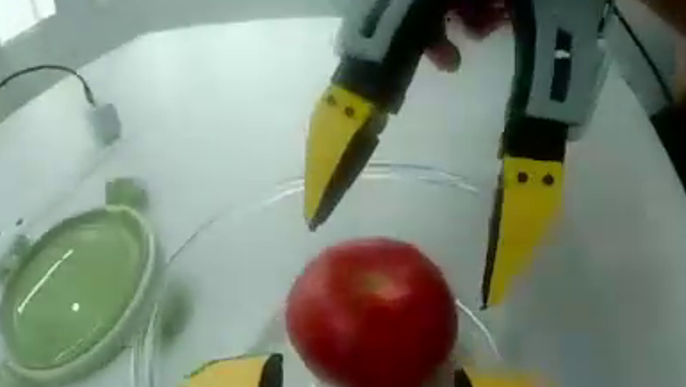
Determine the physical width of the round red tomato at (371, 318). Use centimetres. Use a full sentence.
A grasp on the round red tomato at (371, 318) requires a jaw opening of about 6.4 cm.
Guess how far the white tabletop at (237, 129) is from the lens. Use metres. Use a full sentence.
Measured from the camera, the white tabletop at (237, 129) is 0.356 m away.
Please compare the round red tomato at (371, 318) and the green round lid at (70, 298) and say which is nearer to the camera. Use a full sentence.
The nearer to the camera, of the round red tomato at (371, 318) and the green round lid at (70, 298), is the round red tomato.
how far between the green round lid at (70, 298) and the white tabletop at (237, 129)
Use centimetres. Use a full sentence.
Between the green round lid at (70, 298) and the white tabletop at (237, 129), the distance is 22.9 cm.
